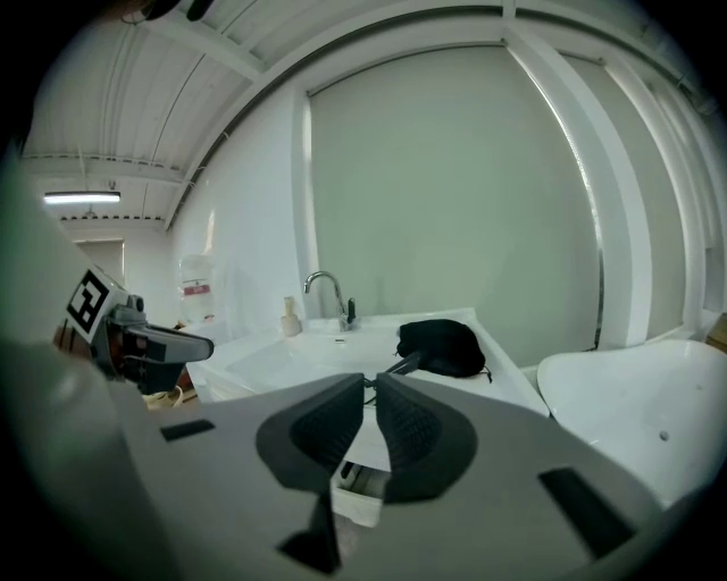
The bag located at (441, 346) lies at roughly 0.34 m from the camera.
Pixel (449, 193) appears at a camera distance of 0.67 m.
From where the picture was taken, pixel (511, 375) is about 0.23 m away.
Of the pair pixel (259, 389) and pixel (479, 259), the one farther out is pixel (479, 259).
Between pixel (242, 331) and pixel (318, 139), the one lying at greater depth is pixel (242, 331).
